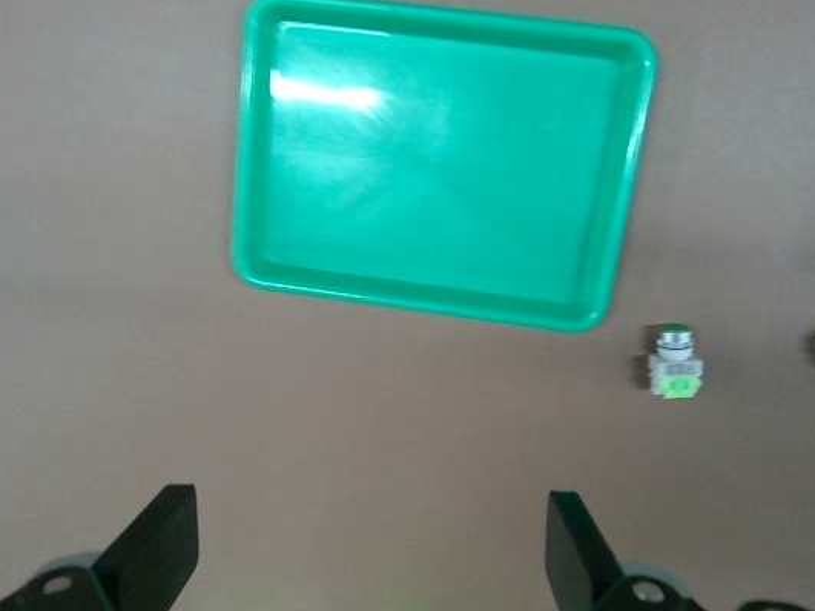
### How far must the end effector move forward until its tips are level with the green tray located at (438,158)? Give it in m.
0.376

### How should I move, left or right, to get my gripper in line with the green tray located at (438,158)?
right

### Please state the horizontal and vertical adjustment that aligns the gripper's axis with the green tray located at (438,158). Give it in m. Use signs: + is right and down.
0.034, -0.154

